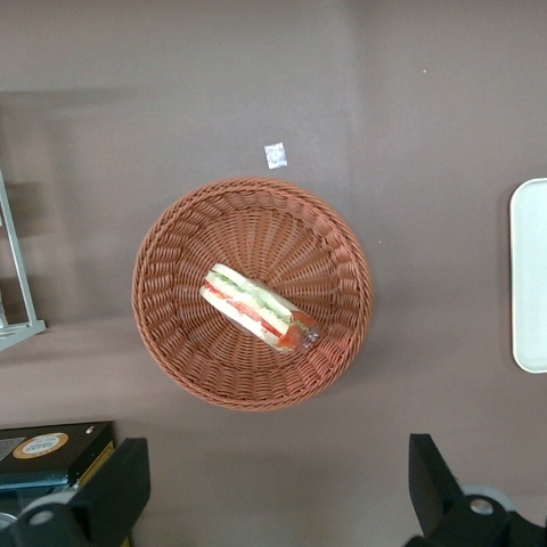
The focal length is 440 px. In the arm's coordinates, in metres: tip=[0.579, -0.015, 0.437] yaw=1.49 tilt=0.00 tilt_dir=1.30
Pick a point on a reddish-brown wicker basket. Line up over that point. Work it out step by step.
Reddish-brown wicker basket: at (173, 246)
Going straight down, the gripper lands at: (296, 266)
Gap right in the image ≈ -0.156 m
Gap up in the image ≈ 0.029 m
Image right, in the arm's axes = (cos(yaw), sin(yaw)) = (cos(1.49), sin(1.49)) = (0.081, 0.997)
Image up, in the arm's axes = (-sin(yaw), cos(yaw)) = (-0.997, 0.081)
Move = gap right * image right + gap up * image up = -0.156 * (0.081, 0.997) + 0.029 * (-0.997, 0.081) = (-0.042, -0.153) m
Goal = tip + move = (0.579, -0.015) + (-0.042, -0.153) = (0.537, -0.168) m
Length of the move = sqrt((-0.042)^2 + (-0.153)^2) = 0.159 m
Lined up to begin with (within 0.02 m)? 0.159 >= 0.02, so no
